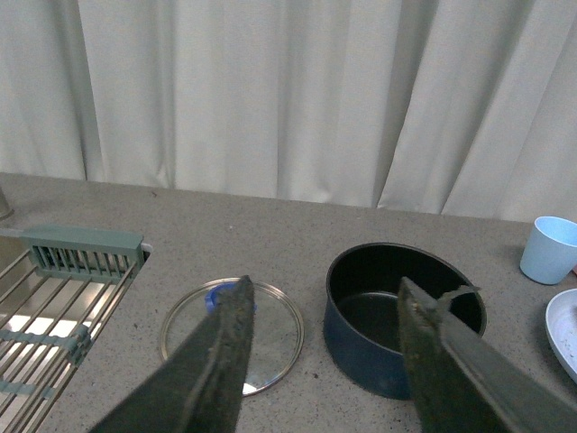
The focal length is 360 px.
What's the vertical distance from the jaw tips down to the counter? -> 28.7cm
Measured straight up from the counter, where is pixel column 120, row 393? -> 0.0cm
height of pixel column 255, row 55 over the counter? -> 26.4cm
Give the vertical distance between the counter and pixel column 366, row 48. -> 28.6cm
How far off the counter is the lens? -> 35.8cm
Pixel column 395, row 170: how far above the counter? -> 9.1cm
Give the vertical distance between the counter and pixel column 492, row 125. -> 18.9cm
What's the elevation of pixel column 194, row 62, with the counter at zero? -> 24.6cm
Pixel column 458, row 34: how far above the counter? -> 31.4cm
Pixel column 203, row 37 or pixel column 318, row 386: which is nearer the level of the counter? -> pixel column 318, row 386
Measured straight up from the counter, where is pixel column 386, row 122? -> 17.1cm
